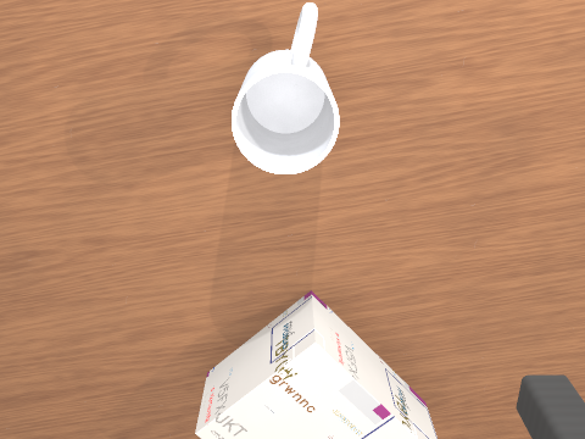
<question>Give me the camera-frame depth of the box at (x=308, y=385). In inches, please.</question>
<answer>17.7 in</answer>
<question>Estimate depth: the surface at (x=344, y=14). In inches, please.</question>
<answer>16.7 in</answer>
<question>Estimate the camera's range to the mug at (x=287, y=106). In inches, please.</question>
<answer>17.5 in</answer>
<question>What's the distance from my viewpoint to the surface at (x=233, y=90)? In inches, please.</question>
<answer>17.5 in</answer>
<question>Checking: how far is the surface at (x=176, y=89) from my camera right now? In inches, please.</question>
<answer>17.4 in</answer>
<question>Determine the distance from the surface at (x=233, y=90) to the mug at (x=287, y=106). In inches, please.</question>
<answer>1.7 in</answer>
